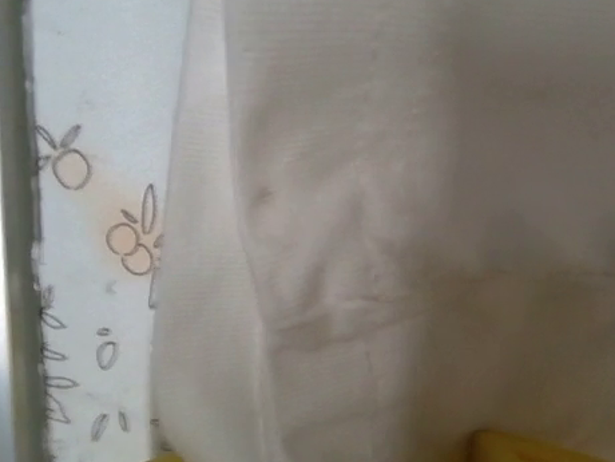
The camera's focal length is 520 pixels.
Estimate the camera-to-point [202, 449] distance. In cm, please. About 7.3 cm from the camera.
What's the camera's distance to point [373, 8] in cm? Looks like 6.9 cm.
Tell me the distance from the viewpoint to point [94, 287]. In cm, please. Close to 8.7 cm.
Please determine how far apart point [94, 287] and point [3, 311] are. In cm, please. I'd say 1.6 cm.
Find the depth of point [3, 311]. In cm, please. I'd say 8.9 cm.
